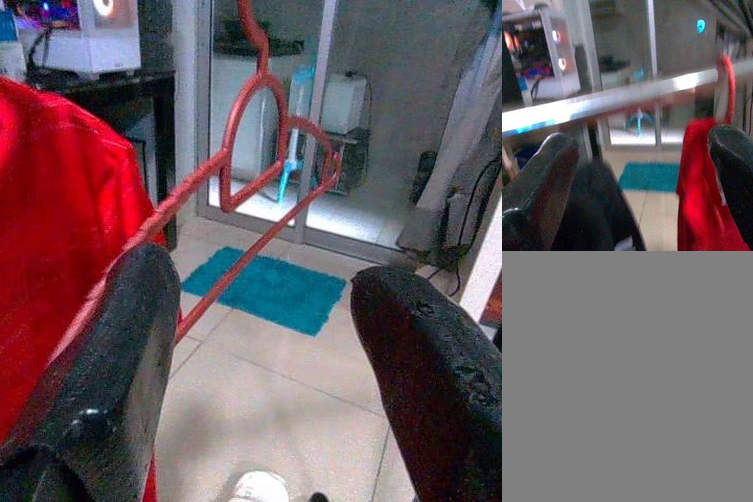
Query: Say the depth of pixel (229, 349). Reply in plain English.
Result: 115.0 centimetres or so.
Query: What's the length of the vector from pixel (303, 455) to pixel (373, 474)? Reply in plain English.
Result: ~14.4 centimetres
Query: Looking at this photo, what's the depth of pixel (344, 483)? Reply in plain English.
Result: 86.5 centimetres, roughly.
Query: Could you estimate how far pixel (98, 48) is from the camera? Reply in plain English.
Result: That's 103.7 centimetres.
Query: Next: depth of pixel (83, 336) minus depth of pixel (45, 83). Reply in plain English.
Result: Something like -91.8 centimetres.
